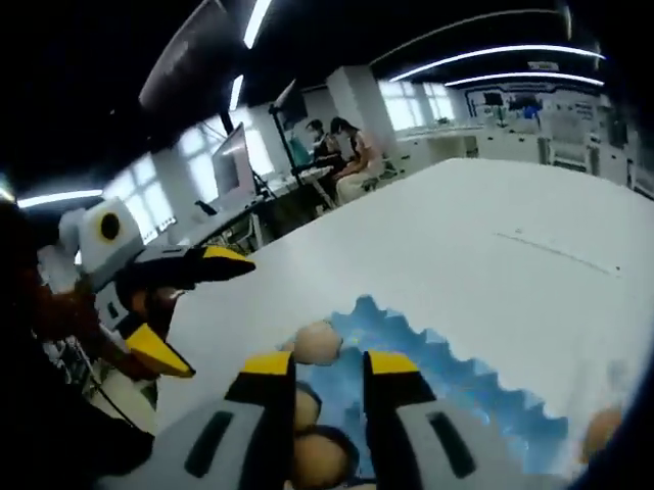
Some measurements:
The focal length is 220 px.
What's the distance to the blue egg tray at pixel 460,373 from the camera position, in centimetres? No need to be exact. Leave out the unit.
11

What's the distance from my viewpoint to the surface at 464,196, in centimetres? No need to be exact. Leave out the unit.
41

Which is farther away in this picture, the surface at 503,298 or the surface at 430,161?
surface at 430,161

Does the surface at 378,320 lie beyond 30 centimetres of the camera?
No

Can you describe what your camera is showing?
Grippers with yellow tips are at a white table with a blue wavy-edged tray and several brown egg-like objects, while two people sit in the background of a bright office or lab.

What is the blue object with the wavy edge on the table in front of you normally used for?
Holding eggs

